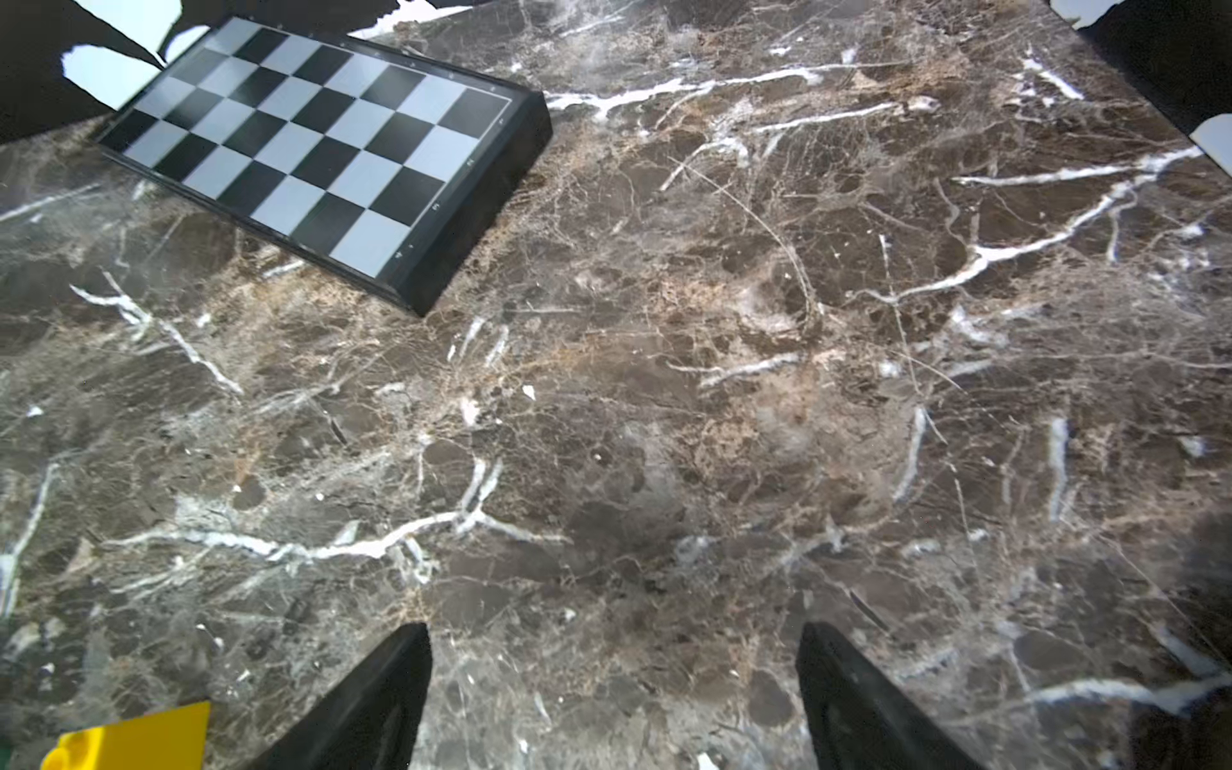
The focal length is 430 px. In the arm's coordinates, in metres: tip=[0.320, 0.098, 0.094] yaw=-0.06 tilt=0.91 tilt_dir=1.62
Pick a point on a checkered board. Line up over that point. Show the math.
Checkered board: pixel (321, 145)
Spot straight below the gripper: (641, 628)
Offset right in the picture ≈ -0.182 m
Offset up in the picture ≈ 0.238 m
Picture right, in the arm's axes = (cos(yaw), sin(yaw)) = (cos(-0.06), sin(-0.06)) = (0.998, -0.060)
Picture up, in the arm's axes = (-sin(yaw), cos(yaw)) = (0.060, 0.998)
Move = offset right × picture right + offset up × picture up = -0.182 × (0.998, -0.060) + 0.238 × (0.060, 0.998) = (-0.167, 0.248) m
Target = tip + move = (0.320, 0.098) + (-0.167, 0.248) = (0.153, 0.346) m
Distance to move = √((-0.167)² + 0.248²) = 0.299 m
Lined up already (within 0.02 m)? 0.299 ≥ 0.02, so no
